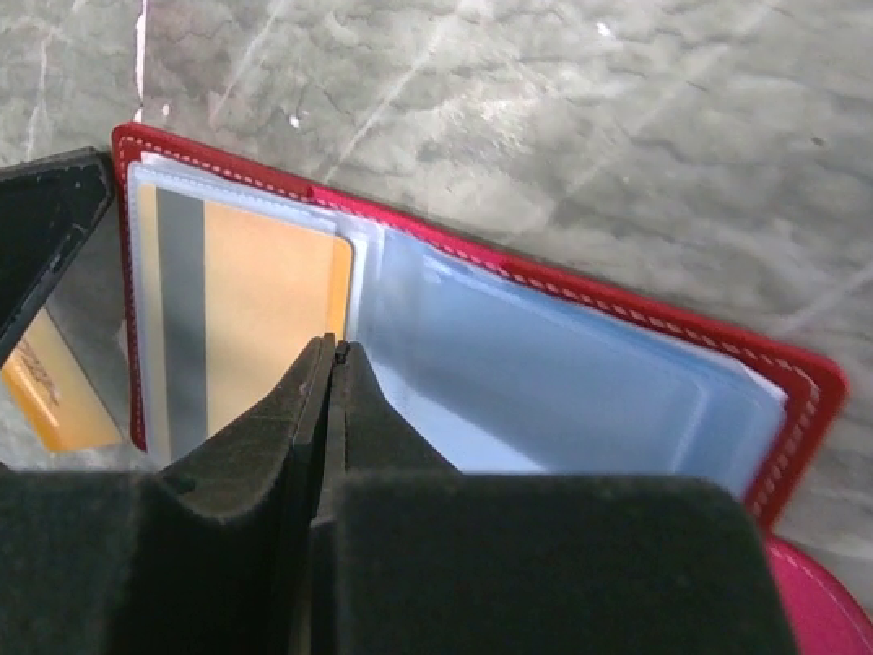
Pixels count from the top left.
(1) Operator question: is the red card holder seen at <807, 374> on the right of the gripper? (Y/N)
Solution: Y
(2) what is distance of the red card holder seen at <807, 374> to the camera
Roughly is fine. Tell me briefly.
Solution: The depth of the red card holder seen at <807, 374> is 114 mm.
